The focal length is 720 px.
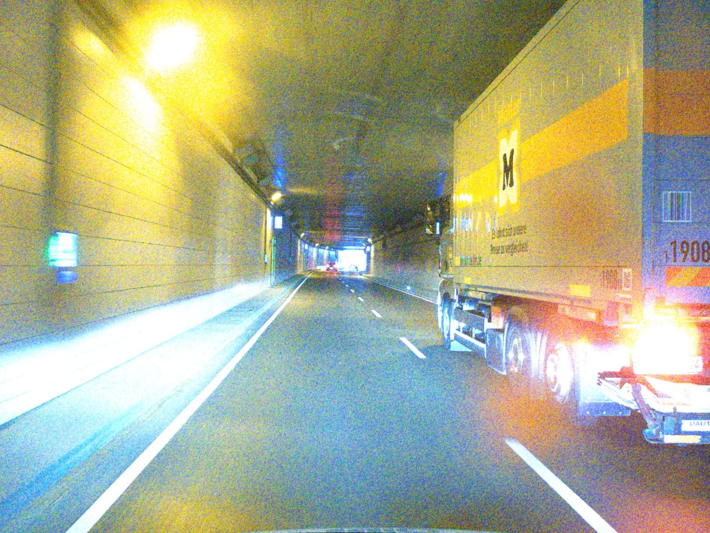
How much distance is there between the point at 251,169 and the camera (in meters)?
22.3

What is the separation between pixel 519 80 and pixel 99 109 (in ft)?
15.9

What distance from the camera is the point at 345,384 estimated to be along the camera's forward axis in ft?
30.6

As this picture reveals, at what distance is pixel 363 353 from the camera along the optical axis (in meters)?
12.6

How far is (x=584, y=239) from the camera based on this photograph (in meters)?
6.45

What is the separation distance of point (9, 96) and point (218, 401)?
3.88 m

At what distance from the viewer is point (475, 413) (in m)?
7.61

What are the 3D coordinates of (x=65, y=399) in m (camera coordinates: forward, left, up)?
(7.10, 2.88, -1.26)

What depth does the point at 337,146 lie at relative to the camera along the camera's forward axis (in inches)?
795

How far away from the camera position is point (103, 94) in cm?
799

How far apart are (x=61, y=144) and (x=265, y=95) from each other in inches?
302

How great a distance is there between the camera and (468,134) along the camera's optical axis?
1143 cm

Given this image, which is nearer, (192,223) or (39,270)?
(39,270)

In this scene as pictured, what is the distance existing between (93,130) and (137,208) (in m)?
1.99

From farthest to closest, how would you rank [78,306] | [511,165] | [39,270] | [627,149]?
[511,165]
[78,306]
[39,270]
[627,149]

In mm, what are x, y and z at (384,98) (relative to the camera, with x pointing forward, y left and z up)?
(14253, -575, 3176)

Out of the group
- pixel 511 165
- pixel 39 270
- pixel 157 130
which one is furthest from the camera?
pixel 157 130

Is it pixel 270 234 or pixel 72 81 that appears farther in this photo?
pixel 270 234

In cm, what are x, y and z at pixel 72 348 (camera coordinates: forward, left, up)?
(721, 285, -79)

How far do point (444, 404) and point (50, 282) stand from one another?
434 centimetres

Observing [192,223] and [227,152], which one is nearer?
[192,223]

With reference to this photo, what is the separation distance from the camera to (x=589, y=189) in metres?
6.43

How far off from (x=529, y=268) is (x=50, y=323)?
5.04 meters
